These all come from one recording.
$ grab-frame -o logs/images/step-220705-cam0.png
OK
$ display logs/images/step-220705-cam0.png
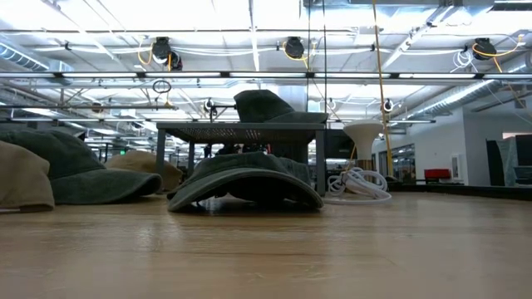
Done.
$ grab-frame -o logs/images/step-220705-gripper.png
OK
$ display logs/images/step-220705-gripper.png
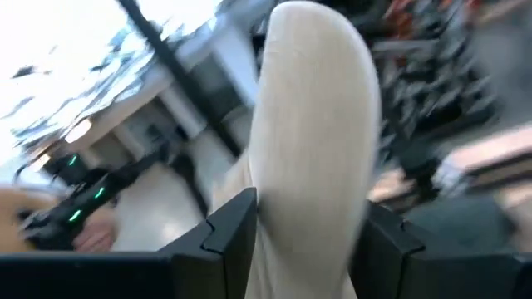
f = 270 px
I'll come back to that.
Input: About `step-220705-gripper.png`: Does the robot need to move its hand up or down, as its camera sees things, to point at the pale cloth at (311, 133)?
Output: up
